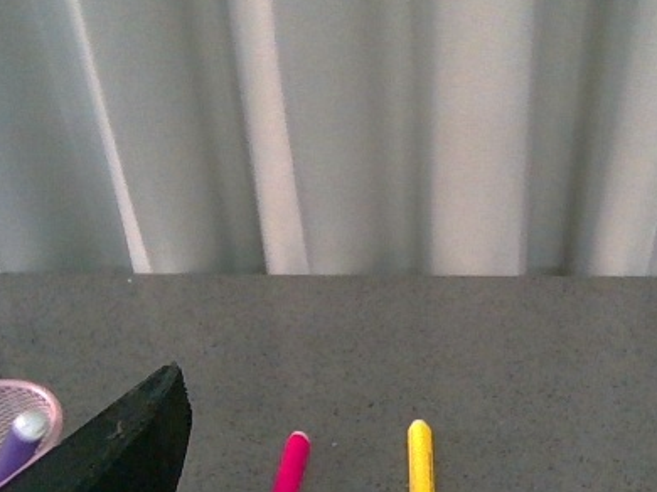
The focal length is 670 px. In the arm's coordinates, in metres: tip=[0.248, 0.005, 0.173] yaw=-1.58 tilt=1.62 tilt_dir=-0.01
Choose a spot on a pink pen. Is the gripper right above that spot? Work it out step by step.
Pink pen: pixel (293, 459)
Where the gripper would land: below the image
Error right in the image: about -0.086 m
Error up in the image: about 0.247 m
Image right, in the arm's axes = (cos(yaw), sin(yaw)) = (cos(-1.58), sin(-1.58)) = (-0.009, -1.000)
Image up, in the arm's axes = (-sin(yaw), cos(yaw)) = (1.000, -0.009)
Move = error right * image right + error up * image up = -0.086 * (-0.009, -1.000) + 0.247 * (1.000, -0.009) = (0.248, 0.084) m
New position = tip + move = (0.248, 0.005) + (0.248, 0.084) = (0.496, 0.089) m
Length of the move = sqrt(0.248^2 + 0.084^2) = 0.262 m
Lined up (within 0.02 m)? 0.262 >= 0.02, so no
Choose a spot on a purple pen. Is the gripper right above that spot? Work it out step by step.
Purple pen: pixel (29, 428)
Where the gripper would land: below the image
Error right in the image: about -0.202 m
Error up in the image: about 0.176 m
Image right, in the arm's axes = (cos(yaw), sin(yaw)) = (cos(-1.58), sin(-1.58)) = (-0.009, -1.000)
Image up, in the arm's axes = (-sin(yaw), cos(yaw)) = (1.000, -0.009)
Move = error right * image right + error up * image up = -0.202 * (-0.009, -1.000) + 0.176 * (1.000, -0.009) = (0.178, 0.200) m
New position = tip + move = (0.248, 0.005) + (0.178, 0.200) = (0.426, 0.205) m
Length of the move = sqrt(0.178^2 + 0.200^2) = 0.268 m
Lined up (within 0.02 m)? 0.268 >= 0.02, so no
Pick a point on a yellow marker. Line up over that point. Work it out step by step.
Yellow marker: pixel (421, 470)
Where the gripper would land: below the image
Error right in the image: about -0.003 m
Error up in the image: about 0.233 m
Image right, in the arm's axes = (cos(yaw), sin(yaw)) = (cos(-1.58), sin(-1.58)) = (-0.009, -1.000)
Image up, in the arm's axes = (-sin(yaw), cos(yaw)) = (1.000, -0.009)
Move = error right * image right + error up * image up = -0.003 * (-0.009, -1.000) + 0.233 * (1.000, -0.009) = (0.233, 0.001) m
New position = tip + move = (0.248, 0.005) + (0.233, 0.001) = (0.481, 0.006) m
Length of the move = sqrt(0.233^2 + 0.001^2) = 0.233 m
Lined up before moving (within 0.02 m)? 0.233 >= 0.02, so no
